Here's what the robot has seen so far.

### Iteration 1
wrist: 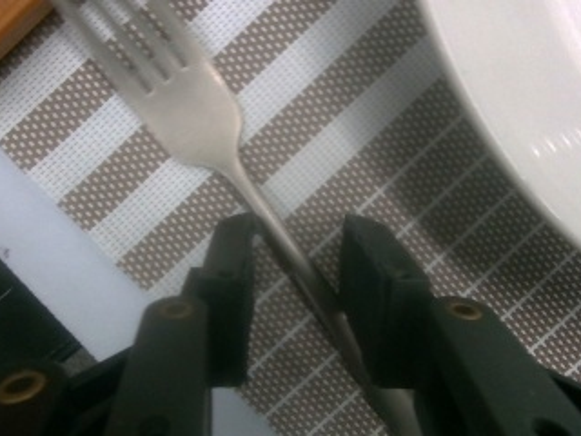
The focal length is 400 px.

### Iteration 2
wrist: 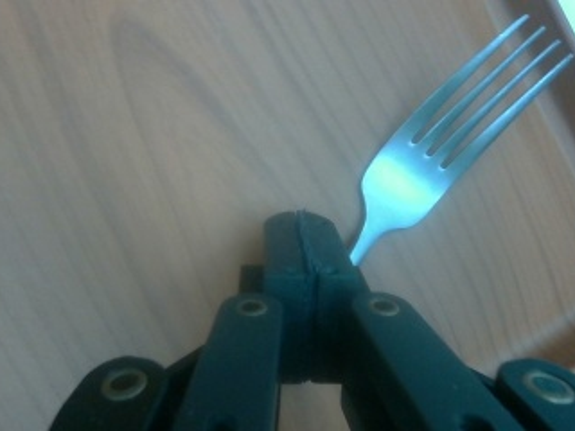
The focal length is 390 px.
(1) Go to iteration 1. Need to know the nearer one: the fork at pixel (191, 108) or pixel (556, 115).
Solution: Pixel (556, 115)
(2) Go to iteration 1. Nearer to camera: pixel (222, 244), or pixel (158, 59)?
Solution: Pixel (222, 244)
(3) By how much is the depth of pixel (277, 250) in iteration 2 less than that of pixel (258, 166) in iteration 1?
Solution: 2.5cm
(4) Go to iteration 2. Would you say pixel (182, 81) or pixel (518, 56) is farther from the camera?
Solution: Pixel (518, 56)
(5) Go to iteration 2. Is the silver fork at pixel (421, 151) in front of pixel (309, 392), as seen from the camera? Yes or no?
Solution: No
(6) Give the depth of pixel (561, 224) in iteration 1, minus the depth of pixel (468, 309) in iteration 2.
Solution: -4.6cm
